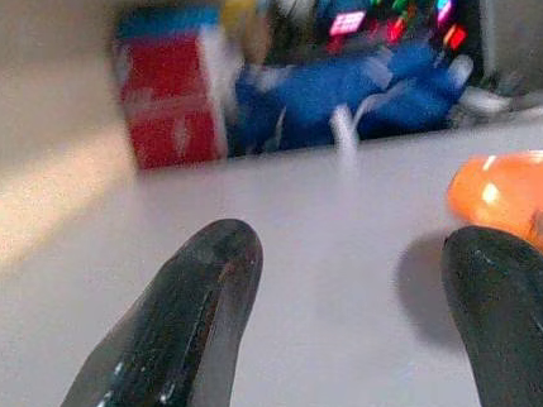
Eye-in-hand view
Tell me: the point at (x=470, y=345) or the point at (x=247, y=85), which is nearer the camera?

The point at (x=470, y=345)

Tell me: the point at (x=411, y=305) or the point at (x=414, y=104), which is nearer the camera?

The point at (x=411, y=305)

Tell me: the point at (x=447, y=116) or the point at (x=15, y=224), which is nearer the camera?

The point at (x=15, y=224)

